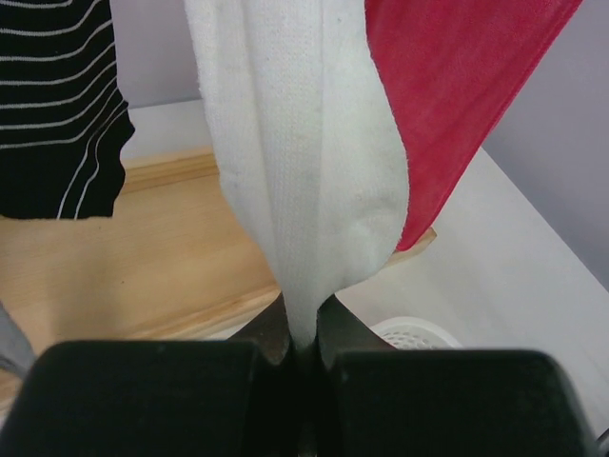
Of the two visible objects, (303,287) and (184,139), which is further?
(184,139)

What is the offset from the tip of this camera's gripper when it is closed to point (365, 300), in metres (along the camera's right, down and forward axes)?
(0.076, 0.075, 0.348)

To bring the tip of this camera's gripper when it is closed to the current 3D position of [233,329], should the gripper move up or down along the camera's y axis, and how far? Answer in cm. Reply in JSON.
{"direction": "down", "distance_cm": 9.8}

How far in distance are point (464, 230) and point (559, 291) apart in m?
0.173

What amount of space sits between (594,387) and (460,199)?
0.328 meters

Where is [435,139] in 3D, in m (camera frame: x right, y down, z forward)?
(0.133, -0.096, 0.395)

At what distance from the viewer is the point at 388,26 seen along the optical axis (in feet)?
1.133

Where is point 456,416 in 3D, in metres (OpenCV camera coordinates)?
(0.012, 0.016, 0.031)

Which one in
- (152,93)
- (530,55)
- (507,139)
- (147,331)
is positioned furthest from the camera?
(507,139)

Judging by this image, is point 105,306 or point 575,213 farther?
point 575,213

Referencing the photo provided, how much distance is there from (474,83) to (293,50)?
32.1 cm

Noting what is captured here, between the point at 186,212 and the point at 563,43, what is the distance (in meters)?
0.668

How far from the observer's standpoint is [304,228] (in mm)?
84

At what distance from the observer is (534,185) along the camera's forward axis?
0.727 metres

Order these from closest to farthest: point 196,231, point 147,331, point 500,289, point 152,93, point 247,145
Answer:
point 247,145 < point 147,331 < point 196,231 < point 500,289 < point 152,93

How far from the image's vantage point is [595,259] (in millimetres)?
657

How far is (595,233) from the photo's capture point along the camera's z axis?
2.165ft

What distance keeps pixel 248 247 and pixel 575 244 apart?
59.7 cm

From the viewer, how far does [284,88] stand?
0.242 ft

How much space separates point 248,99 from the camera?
77 millimetres

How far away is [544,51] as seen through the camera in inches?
11.62

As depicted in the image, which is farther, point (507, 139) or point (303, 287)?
point (507, 139)

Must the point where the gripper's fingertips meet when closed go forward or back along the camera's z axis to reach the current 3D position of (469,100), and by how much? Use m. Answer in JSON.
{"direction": "forward", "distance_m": 0.200}

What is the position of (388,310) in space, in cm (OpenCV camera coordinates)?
(10.5, 10.7, 49.6)

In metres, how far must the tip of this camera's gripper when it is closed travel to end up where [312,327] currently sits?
0.057

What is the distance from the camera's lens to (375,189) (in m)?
0.099

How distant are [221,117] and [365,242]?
5.0cm
